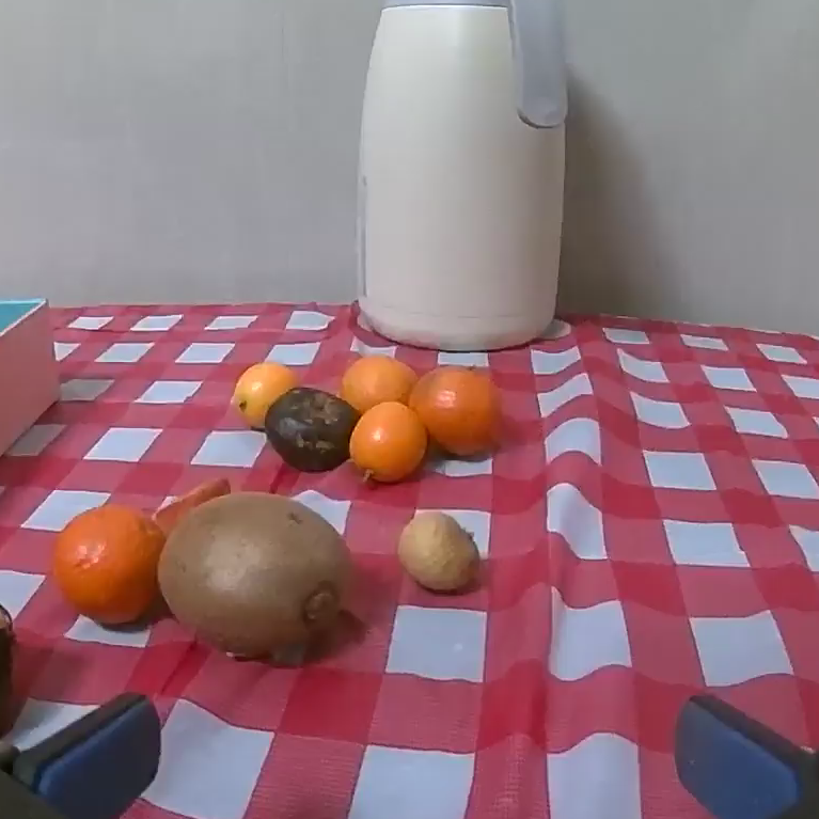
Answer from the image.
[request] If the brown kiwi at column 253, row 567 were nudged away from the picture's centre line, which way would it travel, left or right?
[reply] left
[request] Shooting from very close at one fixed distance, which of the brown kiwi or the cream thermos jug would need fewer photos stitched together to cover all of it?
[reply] the brown kiwi
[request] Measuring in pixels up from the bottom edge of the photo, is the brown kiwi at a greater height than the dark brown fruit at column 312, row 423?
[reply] no
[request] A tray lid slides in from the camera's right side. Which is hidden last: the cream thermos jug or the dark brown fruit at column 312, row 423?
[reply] the dark brown fruit
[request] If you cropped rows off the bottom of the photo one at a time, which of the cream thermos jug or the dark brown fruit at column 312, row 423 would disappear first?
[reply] the dark brown fruit
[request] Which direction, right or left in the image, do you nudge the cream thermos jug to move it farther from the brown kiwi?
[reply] right
